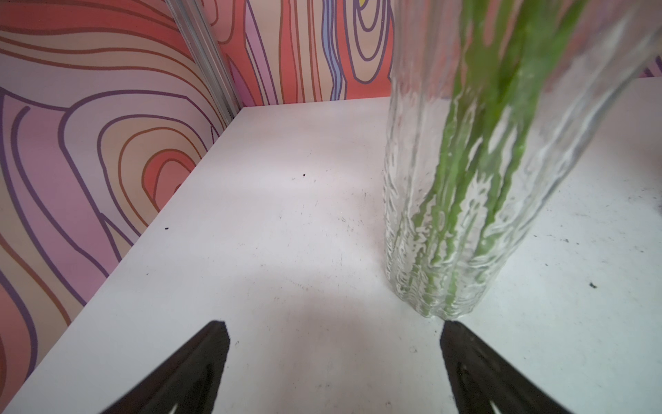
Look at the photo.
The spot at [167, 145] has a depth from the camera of 34 cm.
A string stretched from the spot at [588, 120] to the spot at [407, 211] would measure 6 cm.
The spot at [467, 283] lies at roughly 12 cm from the camera.
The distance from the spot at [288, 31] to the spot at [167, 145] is 25 cm.
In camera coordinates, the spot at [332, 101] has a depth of 41 cm.
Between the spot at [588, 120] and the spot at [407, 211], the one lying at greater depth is the spot at [407, 211].
